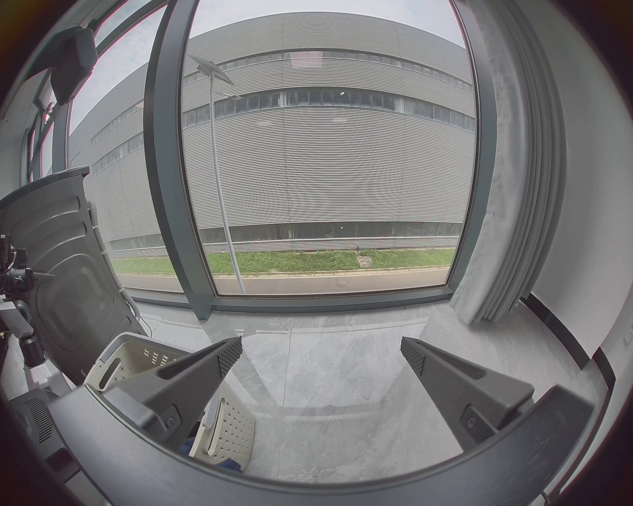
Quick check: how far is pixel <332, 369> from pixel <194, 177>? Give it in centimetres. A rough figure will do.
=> 100 cm
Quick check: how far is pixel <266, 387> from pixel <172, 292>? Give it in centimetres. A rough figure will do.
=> 89 cm
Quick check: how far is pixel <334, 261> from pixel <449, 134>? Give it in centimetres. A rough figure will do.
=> 84 cm
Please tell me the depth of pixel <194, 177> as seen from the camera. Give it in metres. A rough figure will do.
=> 0.63 m
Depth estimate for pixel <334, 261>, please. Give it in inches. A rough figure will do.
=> 33 in
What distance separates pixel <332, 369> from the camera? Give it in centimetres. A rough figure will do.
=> 59 cm
